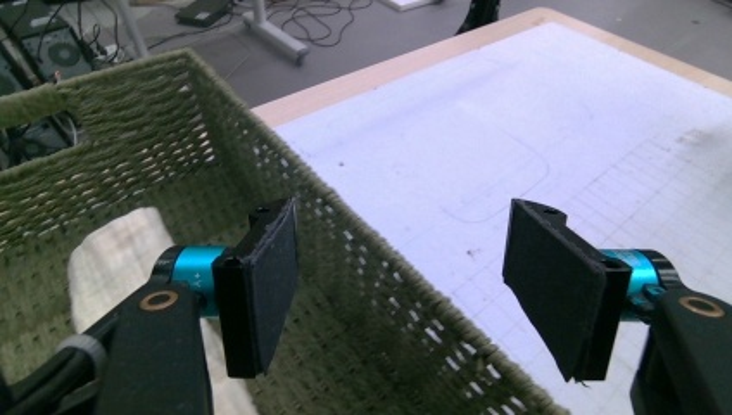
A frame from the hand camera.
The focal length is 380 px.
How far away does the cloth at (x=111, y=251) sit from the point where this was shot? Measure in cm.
25.2 centimeters

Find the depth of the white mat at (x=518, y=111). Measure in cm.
46.7 centimeters

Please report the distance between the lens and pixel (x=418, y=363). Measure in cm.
20.4 centimeters

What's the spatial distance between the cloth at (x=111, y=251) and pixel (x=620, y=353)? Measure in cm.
36.6 centimeters

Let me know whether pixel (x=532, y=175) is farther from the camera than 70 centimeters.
nope

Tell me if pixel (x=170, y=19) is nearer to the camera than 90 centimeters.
nope

